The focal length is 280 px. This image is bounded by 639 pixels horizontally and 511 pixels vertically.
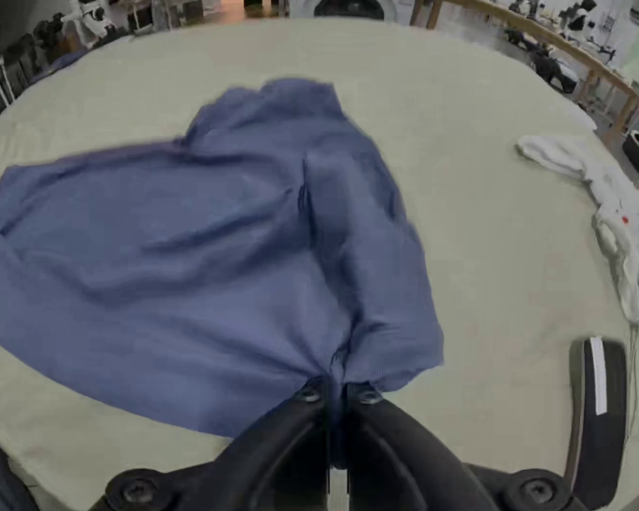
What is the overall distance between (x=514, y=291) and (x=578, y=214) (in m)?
0.192

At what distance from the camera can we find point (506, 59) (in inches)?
24.74

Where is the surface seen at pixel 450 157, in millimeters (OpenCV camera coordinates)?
(149, -114, 281)

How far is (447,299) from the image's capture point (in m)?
0.192

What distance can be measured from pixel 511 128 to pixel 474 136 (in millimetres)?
106

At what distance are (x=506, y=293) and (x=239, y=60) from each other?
0.557 m

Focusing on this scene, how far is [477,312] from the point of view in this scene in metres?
0.187

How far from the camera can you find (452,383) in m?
0.160

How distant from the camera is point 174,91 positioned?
366mm

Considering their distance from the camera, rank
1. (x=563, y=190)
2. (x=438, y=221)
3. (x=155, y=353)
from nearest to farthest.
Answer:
(x=155, y=353)
(x=438, y=221)
(x=563, y=190)

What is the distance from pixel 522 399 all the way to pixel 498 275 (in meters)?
0.106

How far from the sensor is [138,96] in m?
0.368

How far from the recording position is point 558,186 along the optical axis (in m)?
0.271

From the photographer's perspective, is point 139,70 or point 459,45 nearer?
point 139,70

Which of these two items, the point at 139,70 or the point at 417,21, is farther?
the point at 417,21

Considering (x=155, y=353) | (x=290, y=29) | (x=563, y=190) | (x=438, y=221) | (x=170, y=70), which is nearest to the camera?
(x=155, y=353)

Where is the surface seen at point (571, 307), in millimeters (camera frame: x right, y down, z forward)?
(236, 49, 184)

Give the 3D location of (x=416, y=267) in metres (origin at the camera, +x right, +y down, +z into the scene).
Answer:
(0.071, 0.009, 0.194)

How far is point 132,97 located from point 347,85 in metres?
0.375

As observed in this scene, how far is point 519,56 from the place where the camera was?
3.192m

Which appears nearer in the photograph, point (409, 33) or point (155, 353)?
point (155, 353)

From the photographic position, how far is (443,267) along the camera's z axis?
0.207m

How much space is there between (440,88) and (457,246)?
0.331 m
